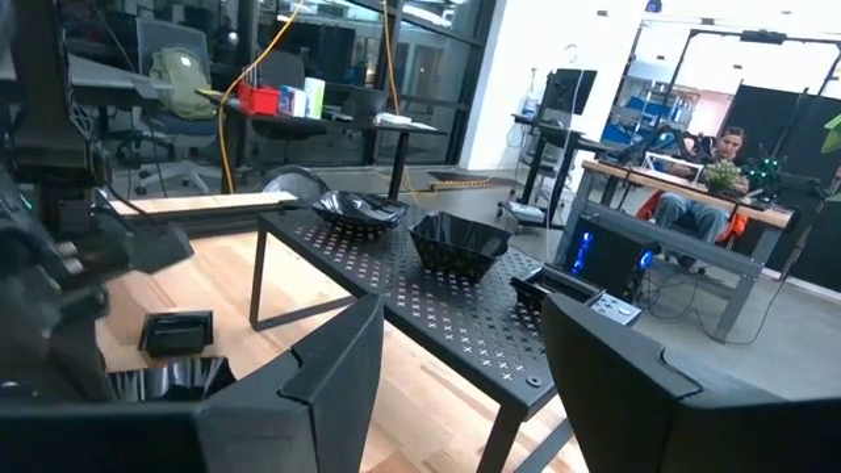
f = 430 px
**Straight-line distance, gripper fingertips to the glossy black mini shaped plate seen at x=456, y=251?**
10.3 inches.

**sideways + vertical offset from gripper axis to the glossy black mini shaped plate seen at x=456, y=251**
Right by 0.5 inches, down by 3.4 inches.

